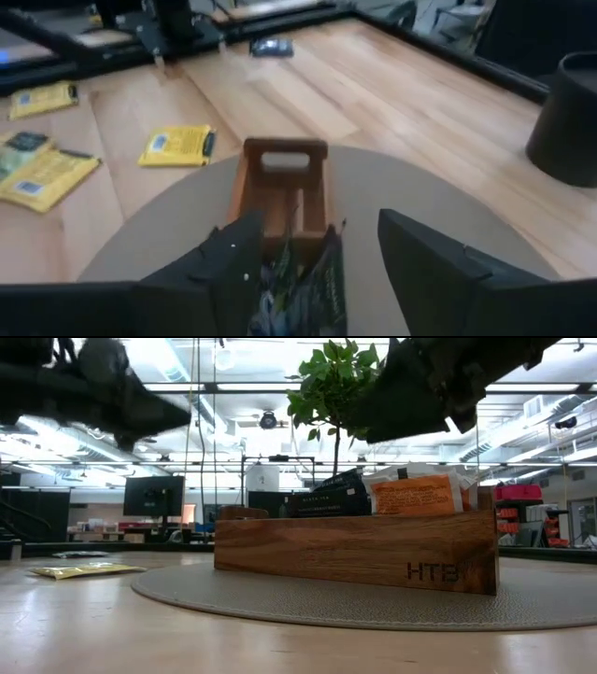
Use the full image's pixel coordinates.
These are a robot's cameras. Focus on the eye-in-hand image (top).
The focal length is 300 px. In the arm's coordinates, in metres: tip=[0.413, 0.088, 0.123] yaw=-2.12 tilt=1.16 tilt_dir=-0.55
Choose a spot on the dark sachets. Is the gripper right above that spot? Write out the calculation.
Dark sachets: pixel (298, 280)
Where the gripper would land: (316, 312)
Gap right in the picture ≈ -0.009 m
Gap up in the picture ≈ 0.028 m
Picture right, in the arm's axes = (cos(yaw), sin(yaw)) = (cos(-2.12), sin(-2.12)) = (-0.522, -0.853)
Picture up, in the arm's axes = (-sin(yaw), cos(yaw)) = (0.853, -0.522)
Move = gap right × picture right + gap up × picture up = -0.009 × (-0.522, -0.853) + 0.028 × (0.853, -0.522) = (0.029, -0.007) m
New position = tip + move = (0.413, 0.088) + (0.029, -0.007) = (0.442, 0.081) m
Length of the move = √(0.029² + (-0.007)²) = 0.030 m
Lined up (within 0.02 m)? 0.030 ≥ 0.02, so no
